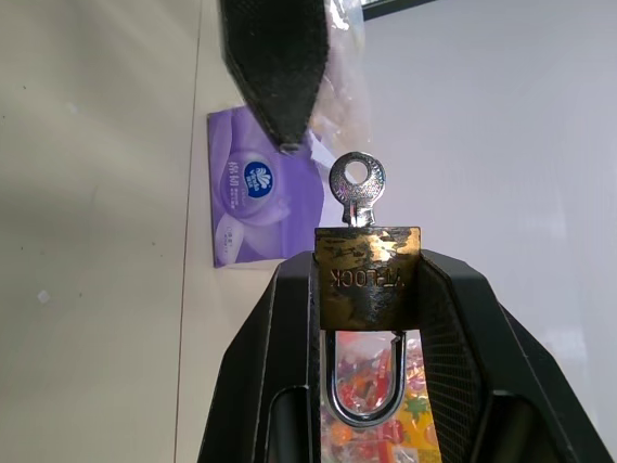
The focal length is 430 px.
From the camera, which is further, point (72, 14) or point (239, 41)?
point (72, 14)

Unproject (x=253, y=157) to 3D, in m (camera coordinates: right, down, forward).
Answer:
(-0.043, -0.057, 0.328)

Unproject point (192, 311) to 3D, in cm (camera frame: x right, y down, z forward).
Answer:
(-8.1, 5.6, 29.4)

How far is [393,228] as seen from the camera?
0.319 feet

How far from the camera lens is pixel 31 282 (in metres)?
0.18

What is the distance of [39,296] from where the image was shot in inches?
7.32

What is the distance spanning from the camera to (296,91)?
0.09 meters

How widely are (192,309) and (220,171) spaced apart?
0.11 m

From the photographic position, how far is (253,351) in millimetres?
66

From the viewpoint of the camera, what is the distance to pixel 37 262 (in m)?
0.19

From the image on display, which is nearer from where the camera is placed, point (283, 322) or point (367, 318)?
point (283, 322)

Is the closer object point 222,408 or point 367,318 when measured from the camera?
point 222,408

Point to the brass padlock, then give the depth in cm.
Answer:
(369, 275), 9.6 cm

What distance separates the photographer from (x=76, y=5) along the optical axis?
0.23m

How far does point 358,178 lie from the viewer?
101 millimetres

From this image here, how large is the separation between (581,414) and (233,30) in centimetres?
9.0

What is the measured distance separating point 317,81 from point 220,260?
0.25 m

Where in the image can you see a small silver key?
[358, 185]
